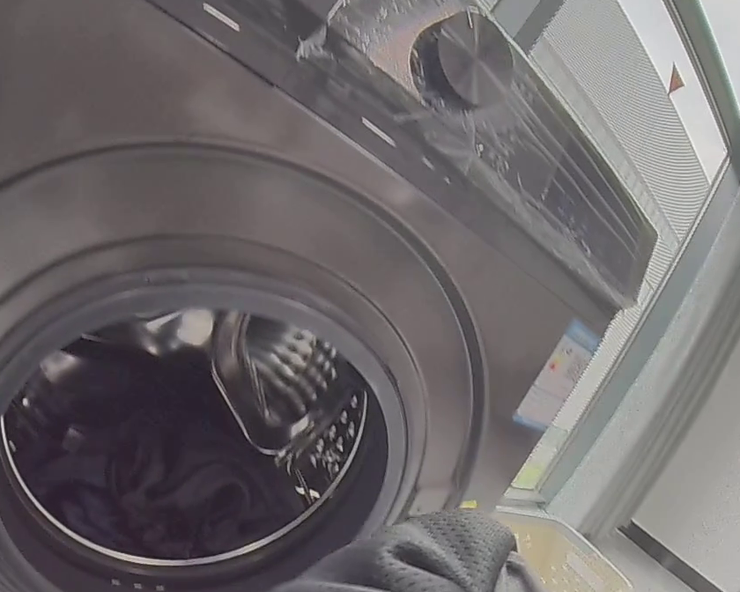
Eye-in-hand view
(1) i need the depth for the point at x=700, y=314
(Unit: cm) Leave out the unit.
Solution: 160
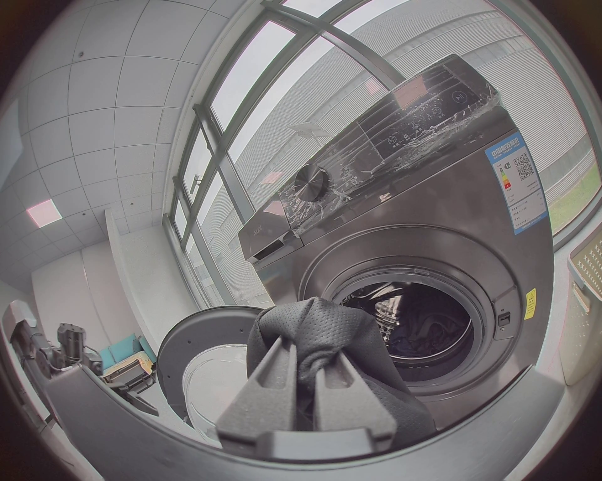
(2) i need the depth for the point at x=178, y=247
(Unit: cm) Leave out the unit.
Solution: 320
